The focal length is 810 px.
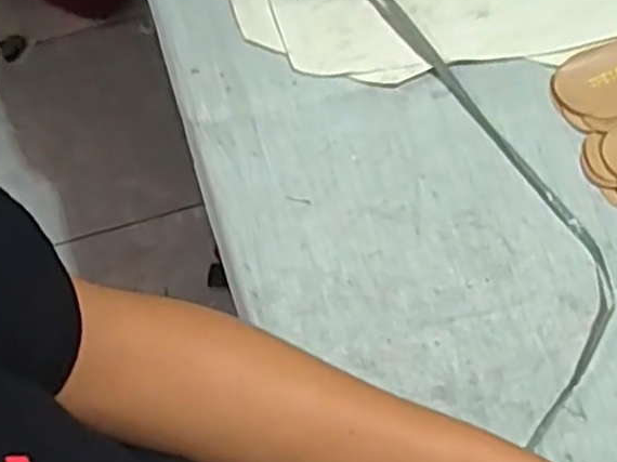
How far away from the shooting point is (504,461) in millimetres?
332

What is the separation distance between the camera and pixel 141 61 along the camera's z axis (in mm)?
1448

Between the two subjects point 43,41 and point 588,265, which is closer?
point 588,265

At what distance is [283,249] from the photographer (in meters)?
0.589

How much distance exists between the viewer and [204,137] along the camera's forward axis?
62.1 centimetres

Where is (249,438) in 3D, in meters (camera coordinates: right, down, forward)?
(-0.025, 0.089, 0.340)

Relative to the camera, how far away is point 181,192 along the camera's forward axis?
4.563ft

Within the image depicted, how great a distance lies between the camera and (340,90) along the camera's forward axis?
0.633m

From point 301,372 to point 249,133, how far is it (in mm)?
306

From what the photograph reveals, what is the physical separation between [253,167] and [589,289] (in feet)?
0.858

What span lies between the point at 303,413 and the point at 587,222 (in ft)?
1.133

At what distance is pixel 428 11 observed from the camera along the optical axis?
65.4 cm

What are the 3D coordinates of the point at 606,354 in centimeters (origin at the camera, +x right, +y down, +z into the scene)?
(21.0, 8.7, 56.4)

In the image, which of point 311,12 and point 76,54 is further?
point 76,54

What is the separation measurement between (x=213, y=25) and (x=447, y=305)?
285mm

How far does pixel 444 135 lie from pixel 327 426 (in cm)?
33.5

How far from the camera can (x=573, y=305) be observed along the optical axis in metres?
0.579

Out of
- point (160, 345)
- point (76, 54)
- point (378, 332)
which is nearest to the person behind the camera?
point (160, 345)

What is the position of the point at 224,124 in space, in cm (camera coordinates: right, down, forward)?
(-6.4, -8.0, 62.3)

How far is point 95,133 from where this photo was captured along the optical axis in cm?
141.1

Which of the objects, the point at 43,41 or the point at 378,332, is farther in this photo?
the point at 43,41

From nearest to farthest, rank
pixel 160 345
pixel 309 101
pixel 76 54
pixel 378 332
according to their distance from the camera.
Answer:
pixel 160 345 < pixel 378 332 < pixel 309 101 < pixel 76 54
